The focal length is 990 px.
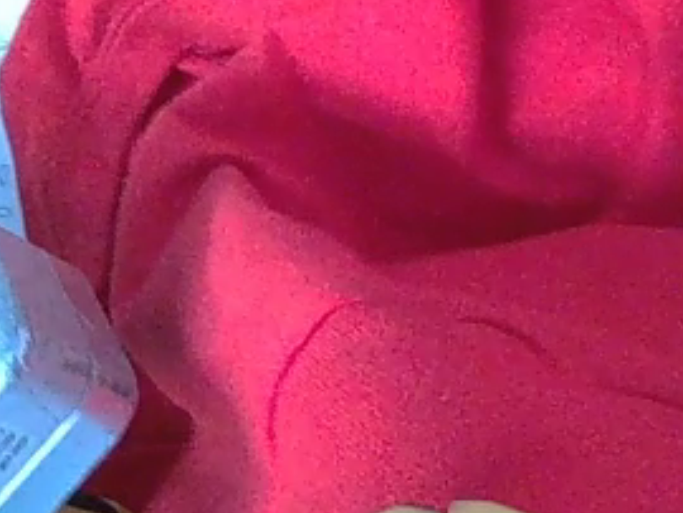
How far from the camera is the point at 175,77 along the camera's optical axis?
0.962 ft

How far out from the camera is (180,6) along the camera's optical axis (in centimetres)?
27.8

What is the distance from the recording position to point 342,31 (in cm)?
23.9

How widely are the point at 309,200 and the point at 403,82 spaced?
0.036 meters

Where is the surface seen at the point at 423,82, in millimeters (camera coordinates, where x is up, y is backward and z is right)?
(41, -231, 20)

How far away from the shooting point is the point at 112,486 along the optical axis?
0.763 ft

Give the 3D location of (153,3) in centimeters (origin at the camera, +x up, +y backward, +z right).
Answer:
(7.2, -28.2, -5.3)

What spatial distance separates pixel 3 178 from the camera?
1.045 feet

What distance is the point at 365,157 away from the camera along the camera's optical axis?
243 mm

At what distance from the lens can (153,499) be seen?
0.738ft

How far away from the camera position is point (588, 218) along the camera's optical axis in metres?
0.230

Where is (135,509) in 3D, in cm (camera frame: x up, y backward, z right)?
(-5.5, -22.7, -4.5)

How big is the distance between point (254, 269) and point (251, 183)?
0.037 m

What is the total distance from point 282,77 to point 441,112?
4.1cm

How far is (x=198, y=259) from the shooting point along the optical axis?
0.706ft
